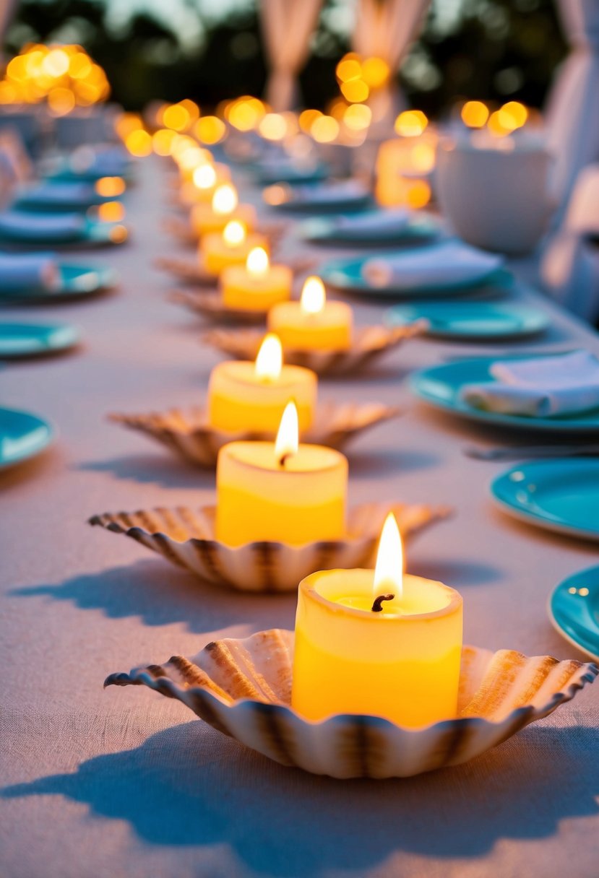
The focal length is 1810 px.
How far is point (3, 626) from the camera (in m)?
0.661
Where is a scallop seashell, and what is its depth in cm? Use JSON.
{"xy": [347, 739], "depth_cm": 53.0}
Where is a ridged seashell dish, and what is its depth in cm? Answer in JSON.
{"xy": [263, 556], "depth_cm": 65.9}
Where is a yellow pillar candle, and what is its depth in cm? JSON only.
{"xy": [378, 642], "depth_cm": 55.2}
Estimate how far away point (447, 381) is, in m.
0.979
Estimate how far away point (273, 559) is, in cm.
66.1
